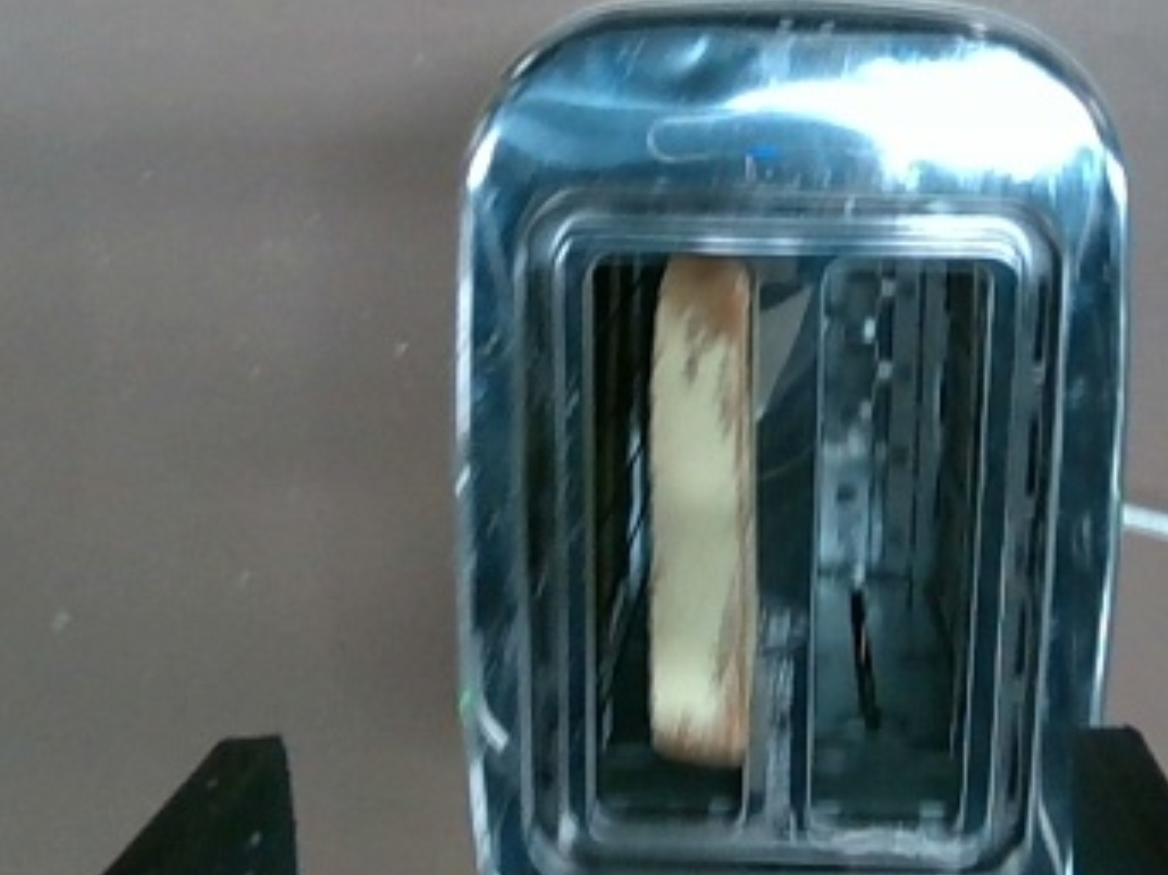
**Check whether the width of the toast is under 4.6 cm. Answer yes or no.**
yes

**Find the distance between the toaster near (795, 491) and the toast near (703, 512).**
approximately 3 cm

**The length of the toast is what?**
approximately 12 cm

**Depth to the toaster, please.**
approximately 30 cm

